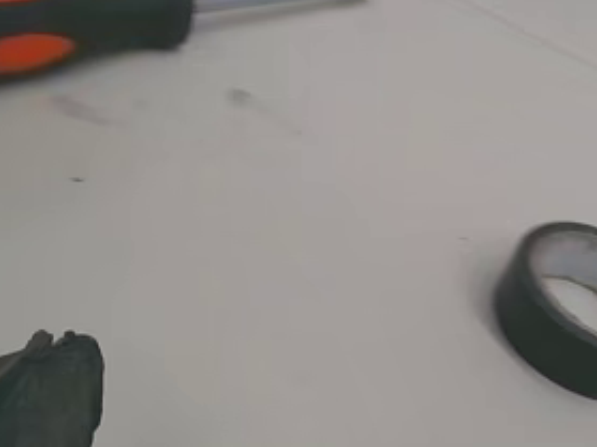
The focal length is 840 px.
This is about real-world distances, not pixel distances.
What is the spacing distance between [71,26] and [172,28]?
0.035 meters

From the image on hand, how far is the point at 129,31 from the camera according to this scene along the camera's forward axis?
243 mm

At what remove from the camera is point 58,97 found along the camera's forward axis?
0.226 metres

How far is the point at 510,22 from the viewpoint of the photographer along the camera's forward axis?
35.2cm

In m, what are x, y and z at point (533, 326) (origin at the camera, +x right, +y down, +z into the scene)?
(0.057, 0.025, 0.202)

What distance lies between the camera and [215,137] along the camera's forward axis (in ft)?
0.766

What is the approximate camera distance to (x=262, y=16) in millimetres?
293

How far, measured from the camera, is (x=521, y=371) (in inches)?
7.83

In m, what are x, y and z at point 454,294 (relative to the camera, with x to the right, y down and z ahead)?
(0.040, 0.018, 0.214)

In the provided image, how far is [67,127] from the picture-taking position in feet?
0.717

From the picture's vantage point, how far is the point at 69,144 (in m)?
0.213

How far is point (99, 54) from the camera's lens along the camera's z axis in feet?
0.805

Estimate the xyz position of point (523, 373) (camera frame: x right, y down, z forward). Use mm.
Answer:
(54, 36, 199)
